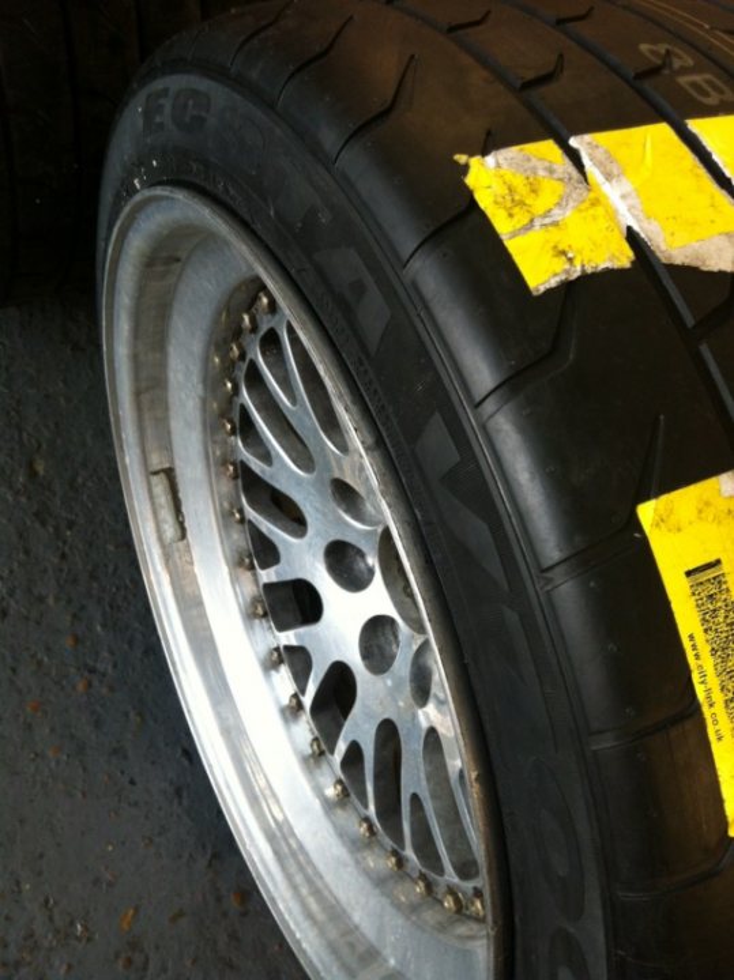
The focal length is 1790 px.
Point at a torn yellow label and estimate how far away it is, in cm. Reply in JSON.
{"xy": [546, 214], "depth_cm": 70.6}
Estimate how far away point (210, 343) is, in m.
1.028
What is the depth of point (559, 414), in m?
0.676
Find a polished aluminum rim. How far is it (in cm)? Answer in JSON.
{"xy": [294, 603], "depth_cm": 110.2}
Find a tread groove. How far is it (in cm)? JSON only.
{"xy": [387, 110], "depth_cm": 73.0}
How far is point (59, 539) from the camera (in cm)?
126.3
